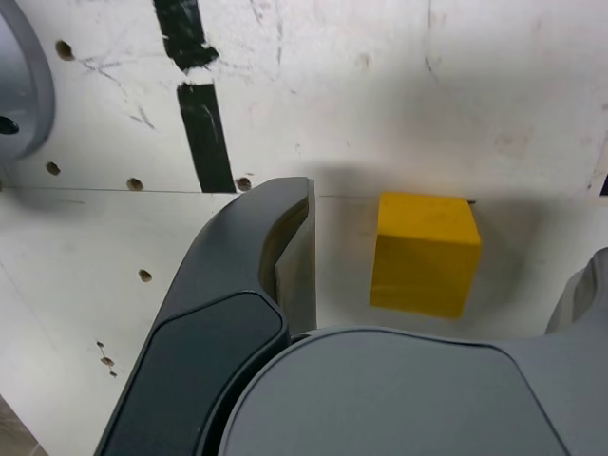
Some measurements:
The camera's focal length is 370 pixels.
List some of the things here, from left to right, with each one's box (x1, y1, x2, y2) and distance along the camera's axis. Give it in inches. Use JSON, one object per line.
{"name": "black tape strip", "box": [154, 0, 218, 71], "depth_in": 6.1}
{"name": "black tape strip", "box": [178, 85, 236, 193], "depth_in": 6.8}
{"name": "yellow cube", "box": [370, 193, 481, 318], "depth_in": 5.5}

